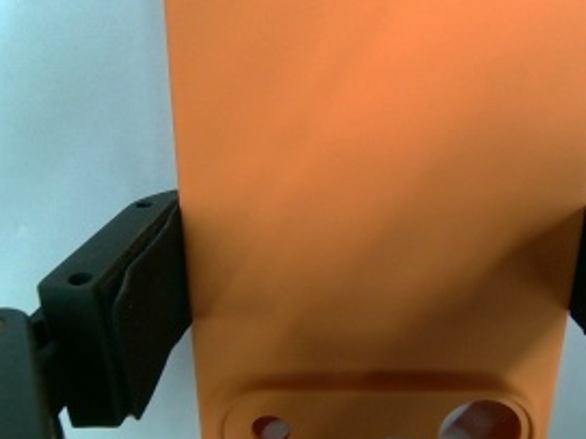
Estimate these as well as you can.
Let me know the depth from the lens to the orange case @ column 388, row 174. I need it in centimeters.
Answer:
Approximately 7.6 cm.
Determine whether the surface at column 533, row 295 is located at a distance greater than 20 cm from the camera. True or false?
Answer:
False.
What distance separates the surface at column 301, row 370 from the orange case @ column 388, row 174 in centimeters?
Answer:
Approximately 4.0 cm.
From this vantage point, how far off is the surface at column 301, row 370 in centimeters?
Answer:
Approximately 8.8 cm.
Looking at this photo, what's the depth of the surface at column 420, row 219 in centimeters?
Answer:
Approximately 7.8 cm.
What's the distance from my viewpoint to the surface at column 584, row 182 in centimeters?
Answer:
Approximately 7.3 cm.
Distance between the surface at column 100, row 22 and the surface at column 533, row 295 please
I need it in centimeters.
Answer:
Approximately 9.4 cm.
